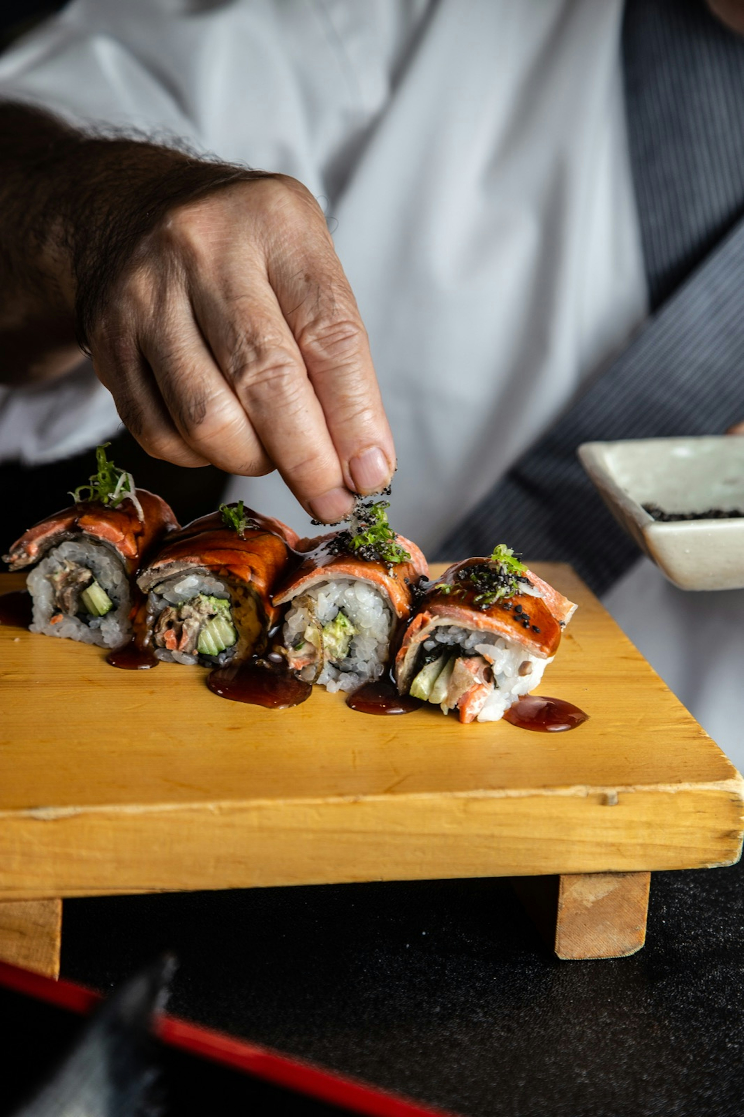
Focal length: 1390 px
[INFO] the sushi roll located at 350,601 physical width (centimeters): 4.2
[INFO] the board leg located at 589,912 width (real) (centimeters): 2.6
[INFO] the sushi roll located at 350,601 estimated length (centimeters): 6.6
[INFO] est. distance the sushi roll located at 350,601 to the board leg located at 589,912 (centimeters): 13.5
